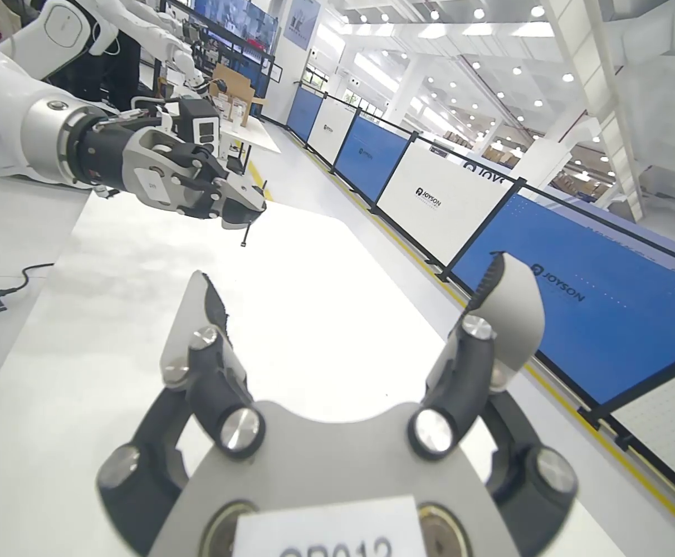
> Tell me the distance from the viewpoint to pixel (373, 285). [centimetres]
Estimated at 57.7 centimetres.
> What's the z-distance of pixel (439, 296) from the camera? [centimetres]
219.1 centimetres, roughly.
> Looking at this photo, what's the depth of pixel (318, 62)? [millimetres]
Roughly 5002 millimetres from the viewpoint.
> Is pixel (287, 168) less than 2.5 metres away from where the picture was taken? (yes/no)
no
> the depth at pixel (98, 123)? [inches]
Around 8.1 inches.
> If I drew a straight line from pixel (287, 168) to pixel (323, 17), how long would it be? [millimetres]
About 4012 millimetres apart.
